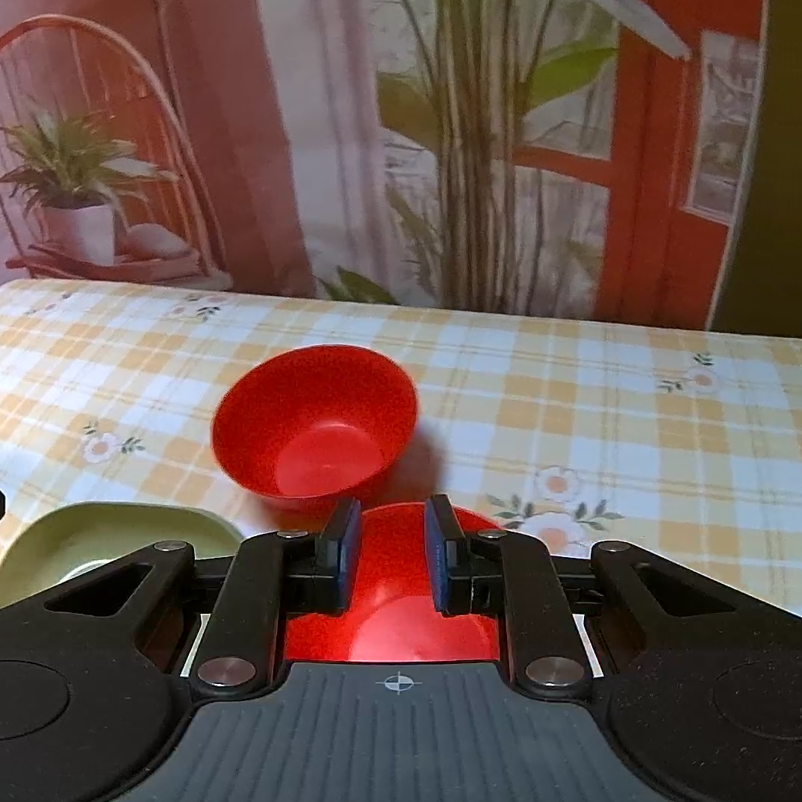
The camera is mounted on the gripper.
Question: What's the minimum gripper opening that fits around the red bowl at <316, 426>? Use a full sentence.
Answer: The red bowl at <316, 426> has a width of 10.2 centimeters.

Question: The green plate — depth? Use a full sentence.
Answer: From the lens, the green plate is about 27.5 centimeters away.

